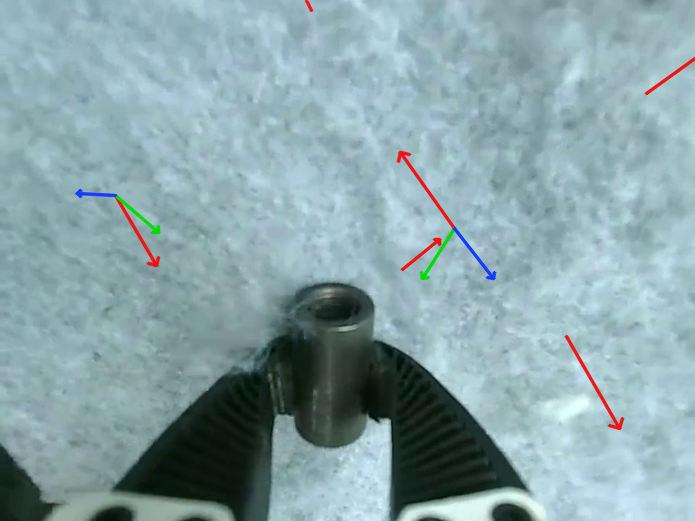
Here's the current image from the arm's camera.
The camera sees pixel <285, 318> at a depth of 11.5 cm.
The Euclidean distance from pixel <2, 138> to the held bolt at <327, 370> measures 7.9 cm.
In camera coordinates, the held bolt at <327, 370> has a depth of 10.1 cm.
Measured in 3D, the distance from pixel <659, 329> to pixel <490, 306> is 3.6 cm.
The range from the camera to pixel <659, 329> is 10.6 cm.
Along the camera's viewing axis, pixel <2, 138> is 9.6 cm out.
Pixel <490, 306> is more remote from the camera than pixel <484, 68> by 2.6 cm.
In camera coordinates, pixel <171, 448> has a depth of 8.2 cm.
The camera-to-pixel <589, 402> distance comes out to 12.0 cm.
